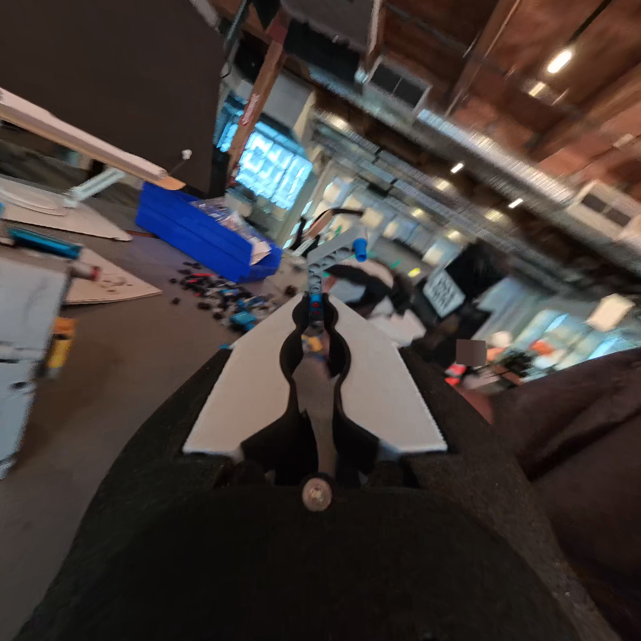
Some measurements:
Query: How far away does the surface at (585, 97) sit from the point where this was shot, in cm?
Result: It's about 268.0 cm away.
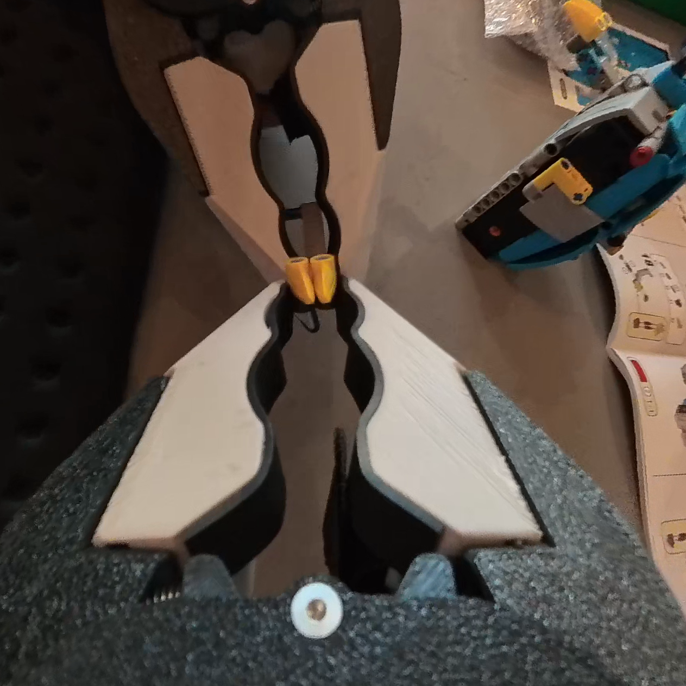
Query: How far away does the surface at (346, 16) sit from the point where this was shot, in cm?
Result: It's about 13.9 cm away.
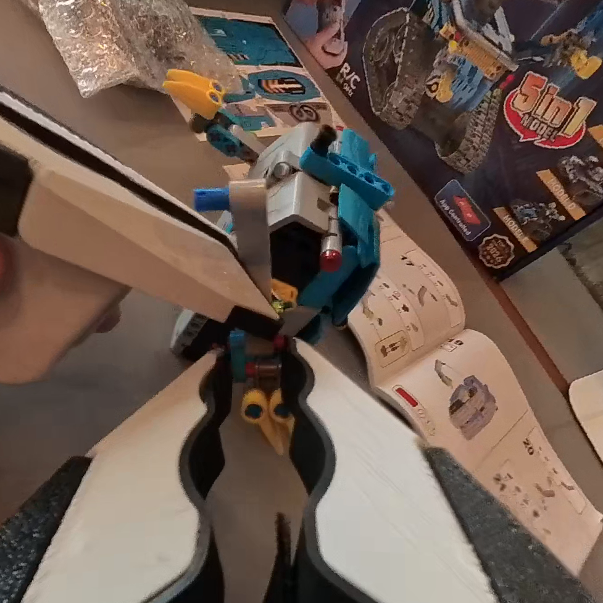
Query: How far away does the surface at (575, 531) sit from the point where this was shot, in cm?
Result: It's about 35.0 cm away.
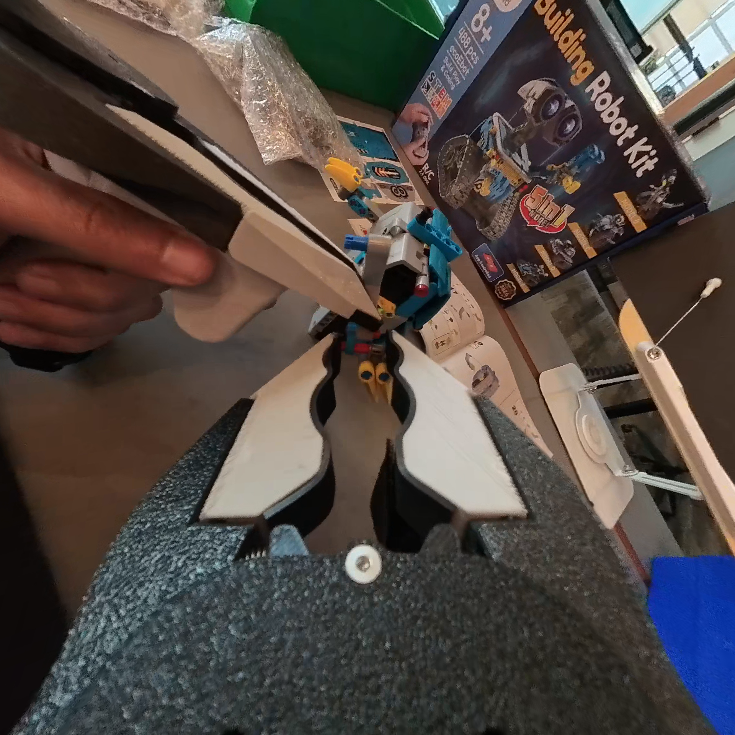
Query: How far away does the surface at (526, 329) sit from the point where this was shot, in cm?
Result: It's about 49.1 cm away.
